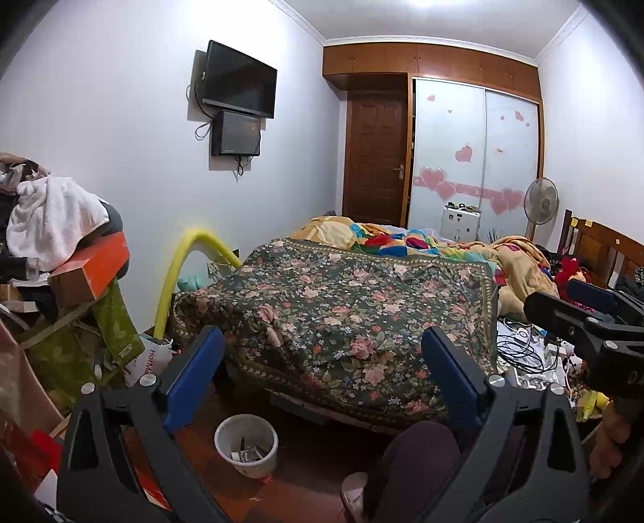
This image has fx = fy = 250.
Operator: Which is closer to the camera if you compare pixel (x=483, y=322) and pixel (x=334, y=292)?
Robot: pixel (x=483, y=322)
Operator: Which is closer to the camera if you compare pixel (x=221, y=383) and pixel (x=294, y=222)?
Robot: pixel (x=221, y=383)
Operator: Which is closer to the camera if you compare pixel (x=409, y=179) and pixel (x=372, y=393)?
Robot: pixel (x=372, y=393)
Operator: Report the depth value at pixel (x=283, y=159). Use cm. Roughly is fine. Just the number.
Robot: 205
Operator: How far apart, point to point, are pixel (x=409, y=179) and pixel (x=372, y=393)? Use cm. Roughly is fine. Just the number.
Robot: 232
